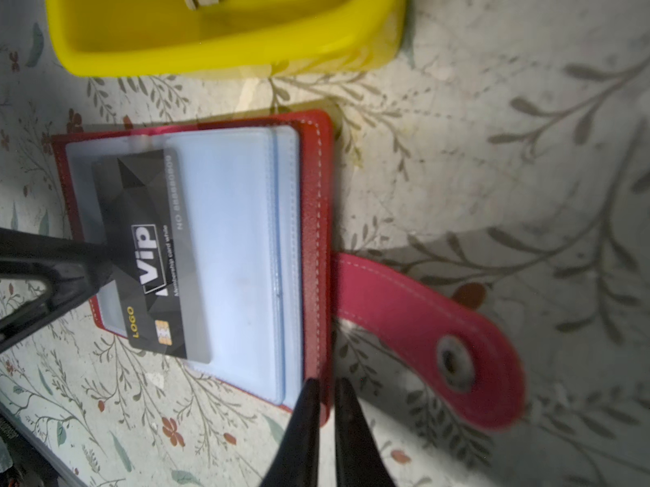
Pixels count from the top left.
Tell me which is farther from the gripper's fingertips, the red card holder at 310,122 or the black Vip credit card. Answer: The black Vip credit card
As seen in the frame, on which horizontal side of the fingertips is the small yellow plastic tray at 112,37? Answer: Left
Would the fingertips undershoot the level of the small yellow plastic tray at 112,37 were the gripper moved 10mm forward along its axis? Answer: Yes
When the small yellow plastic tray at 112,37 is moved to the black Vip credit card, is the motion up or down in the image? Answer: Down
